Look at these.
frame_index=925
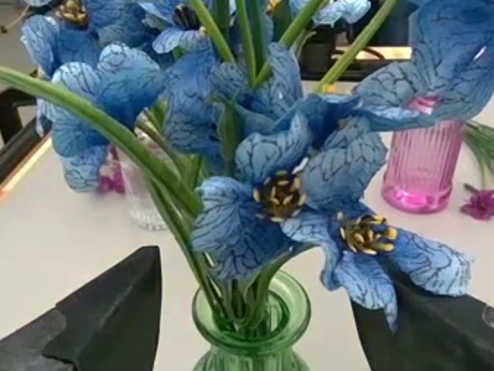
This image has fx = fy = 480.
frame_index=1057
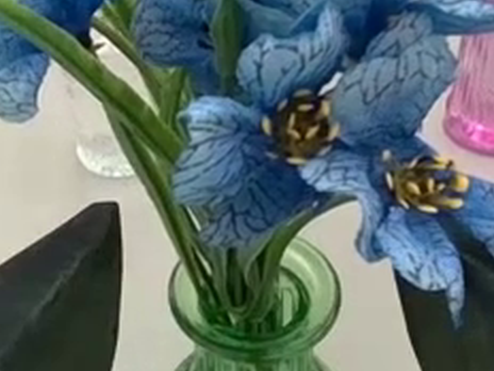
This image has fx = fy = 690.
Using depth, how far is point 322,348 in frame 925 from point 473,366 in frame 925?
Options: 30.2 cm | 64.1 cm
30.2 cm
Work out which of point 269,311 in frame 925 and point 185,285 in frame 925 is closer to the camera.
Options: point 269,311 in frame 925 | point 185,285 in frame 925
point 269,311 in frame 925
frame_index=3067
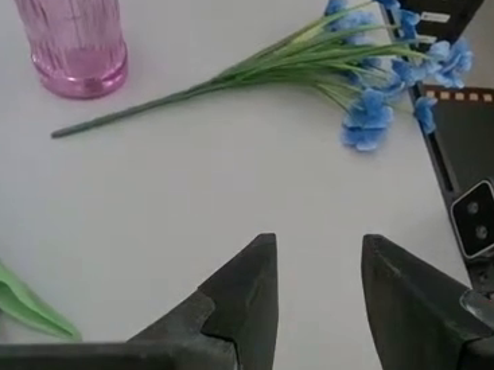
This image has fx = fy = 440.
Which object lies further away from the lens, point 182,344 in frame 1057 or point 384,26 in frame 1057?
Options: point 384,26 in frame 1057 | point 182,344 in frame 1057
point 182,344 in frame 1057
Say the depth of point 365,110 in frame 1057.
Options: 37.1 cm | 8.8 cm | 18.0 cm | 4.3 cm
8.8 cm
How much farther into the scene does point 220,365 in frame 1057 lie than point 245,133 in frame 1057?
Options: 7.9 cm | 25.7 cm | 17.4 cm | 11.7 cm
11.7 cm
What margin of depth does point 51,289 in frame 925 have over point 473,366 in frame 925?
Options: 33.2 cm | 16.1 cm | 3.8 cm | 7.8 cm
33.2 cm
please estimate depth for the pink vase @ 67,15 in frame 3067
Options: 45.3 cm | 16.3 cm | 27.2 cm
27.2 cm
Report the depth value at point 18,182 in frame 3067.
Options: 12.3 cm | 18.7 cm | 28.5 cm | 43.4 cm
28.5 cm
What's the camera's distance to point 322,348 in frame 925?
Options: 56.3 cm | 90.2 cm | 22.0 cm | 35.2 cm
35.2 cm
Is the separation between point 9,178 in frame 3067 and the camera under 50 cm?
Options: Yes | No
Yes
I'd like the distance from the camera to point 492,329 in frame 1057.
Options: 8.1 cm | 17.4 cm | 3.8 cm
8.1 cm
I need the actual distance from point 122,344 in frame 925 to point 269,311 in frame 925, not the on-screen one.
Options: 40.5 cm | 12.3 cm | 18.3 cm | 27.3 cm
12.3 cm
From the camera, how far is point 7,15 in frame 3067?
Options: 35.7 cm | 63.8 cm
35.7 cm
